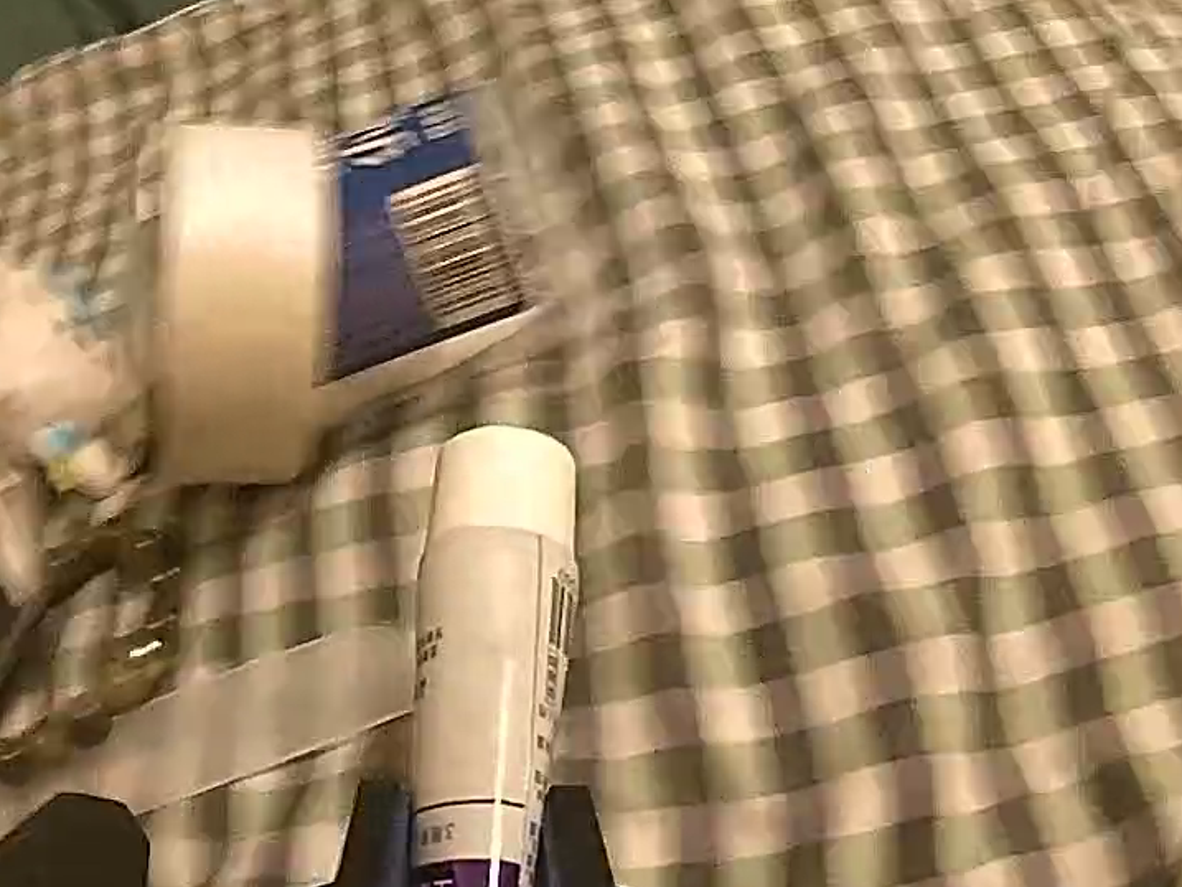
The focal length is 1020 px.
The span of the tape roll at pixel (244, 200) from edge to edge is 3.2 cm.
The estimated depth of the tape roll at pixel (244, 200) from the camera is 17.1 cm.
